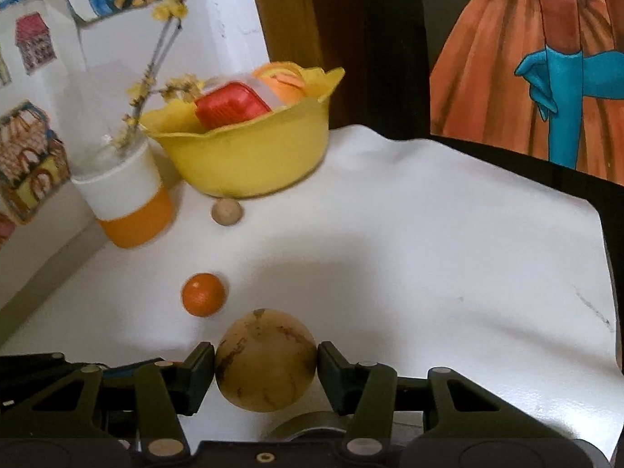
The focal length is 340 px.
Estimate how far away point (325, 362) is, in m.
0.122
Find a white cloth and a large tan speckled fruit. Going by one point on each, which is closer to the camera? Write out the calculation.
White cloth: at (443, 251), depth: about 24.2 cm
Large tan speckled fruit: at (265, 359), depth: about 12.7 cm
Compare the depths: 12.7 < 24.2
Closer: large tan speckled fruit
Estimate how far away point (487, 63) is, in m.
0.393
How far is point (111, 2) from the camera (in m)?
0.255
